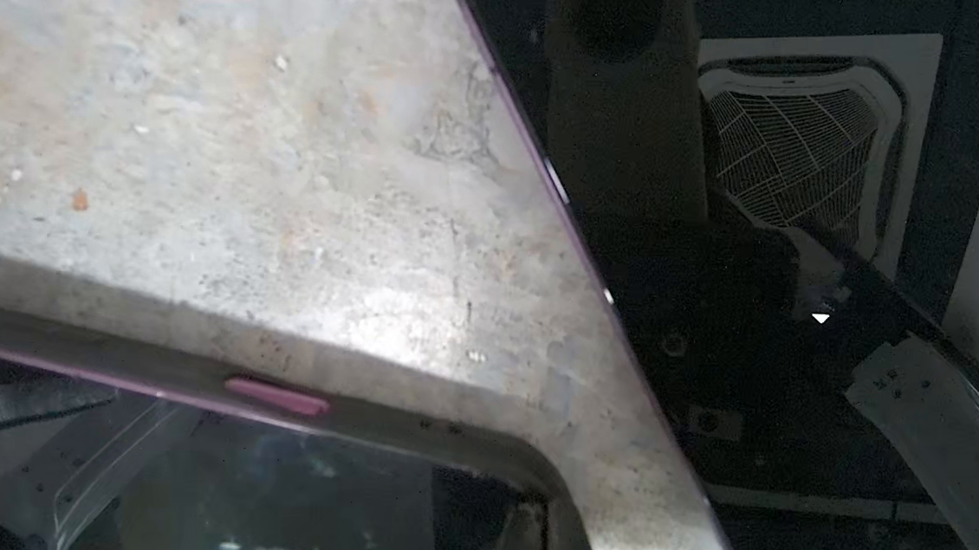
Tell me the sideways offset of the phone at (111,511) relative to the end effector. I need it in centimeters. Left: 7.6 cm.
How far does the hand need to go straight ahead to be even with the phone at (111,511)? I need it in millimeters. 13 mm.
